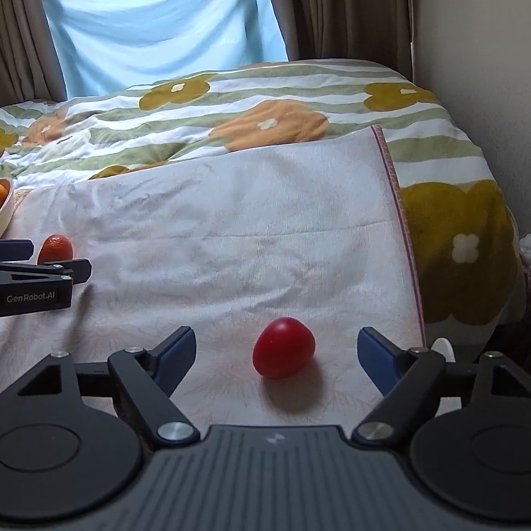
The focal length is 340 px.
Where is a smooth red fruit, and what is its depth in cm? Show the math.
Location: (283, 349)
Edges: (259, 373), (306, 326)
Apparent size = sqrt((306 - 259)^2 + (373 - 326)^2) = 66 px
Real size: about 3.6 cm
Distance from the camera = focal length * real size / apparent size = 340 * 3.6 / 66 = 18.5 cm
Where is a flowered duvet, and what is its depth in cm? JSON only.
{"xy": [139, 128], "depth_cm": 89.7}
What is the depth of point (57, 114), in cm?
113.5
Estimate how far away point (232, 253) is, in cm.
25.3
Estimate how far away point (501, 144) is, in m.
0.717
